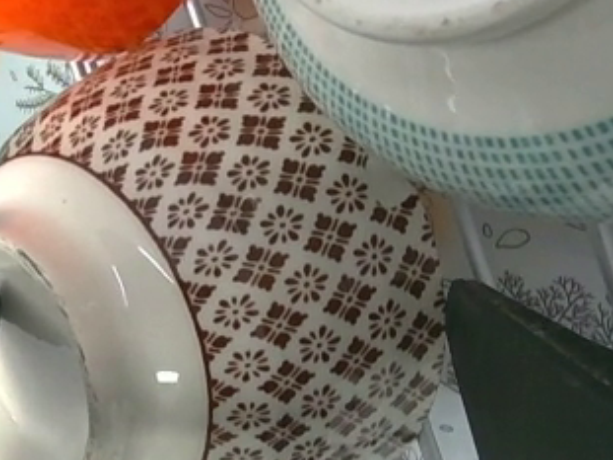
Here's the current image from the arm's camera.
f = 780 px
Q: How much greater is the camera distance to pixel (365, 299) than to pixel (584, 149)? Give it in centimetres. Round it. Use a full sentence.
A: The depth gap between pixel (584, 149) and the farther pixel (365, 299) is 4 centimetres.
Q: What's the depth to pixel (434, 275)? Give it in centimetres. Round it. Use a full sentence.
A: Seen from the camera, pixel (434, 275) lies at a depth of 14 centimetres.
Q: Find the distance between pixel (434, 275) and pixel (584, 149). Give it in centimetres. Round it. Use a full sentence.
A: As the crow flies, pixel (434, 275) to pixel (584, 149) is 5 centimetres.
Q: Depth reading at pixel (300, 91)? Give it in centimetres. Round it. Use a full sentence.
A: The camera sees pixel (300, 91) at a depth of 13 centimetres.
Q: Pixel (209, 397) is how far from the camera? Give it in centimetres. Round it. Use a full sentence.
A: Along the camera's viewing axis, pixel (209, 397) is 12 centimetres out.
